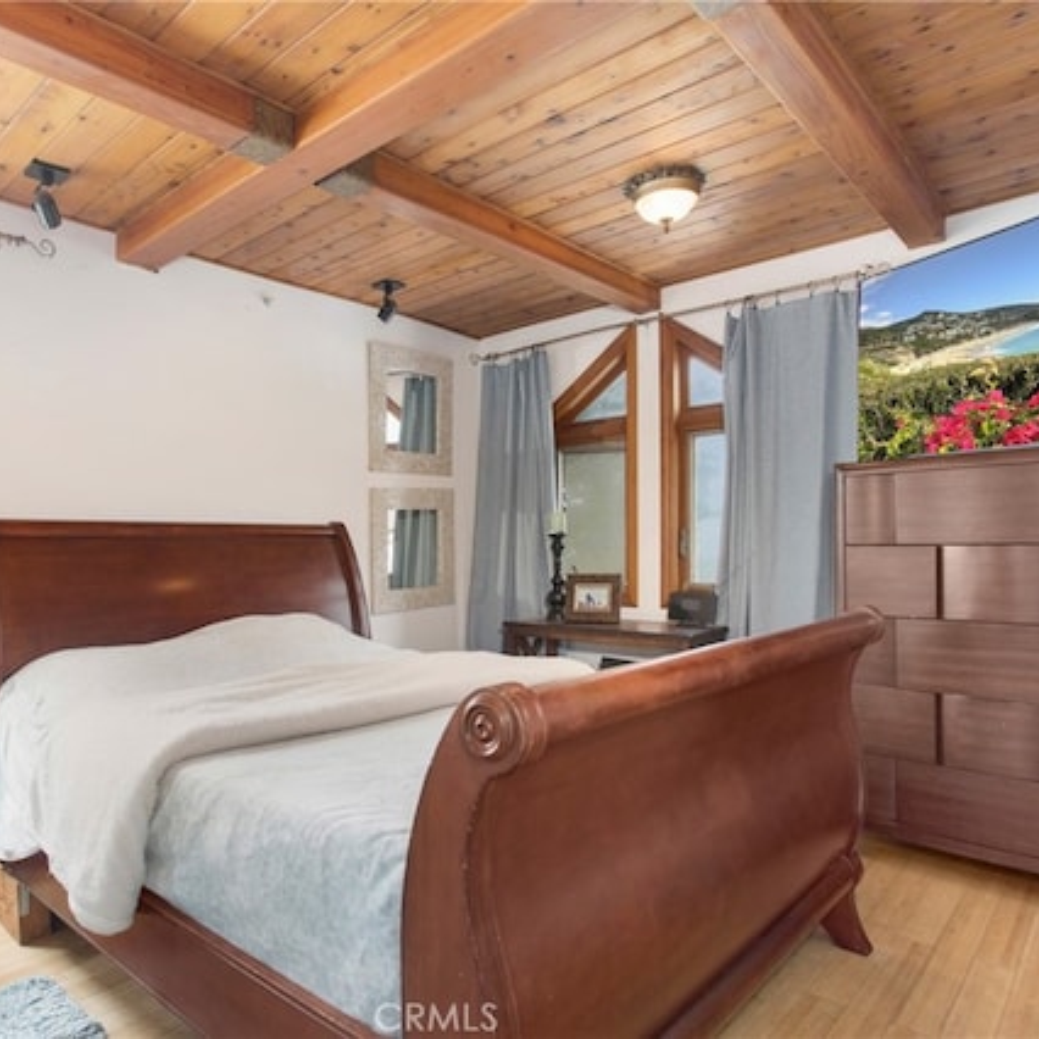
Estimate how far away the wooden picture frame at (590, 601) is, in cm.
408.2
